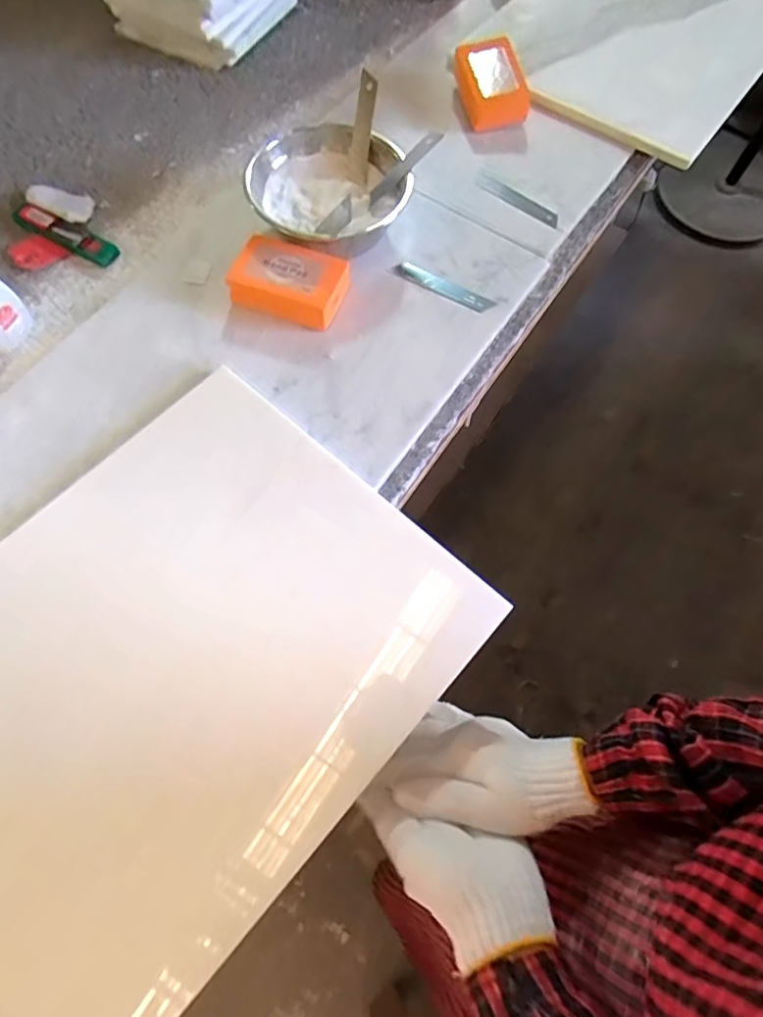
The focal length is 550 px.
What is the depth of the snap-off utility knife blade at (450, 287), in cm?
52.5
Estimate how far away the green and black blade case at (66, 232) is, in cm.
54.1
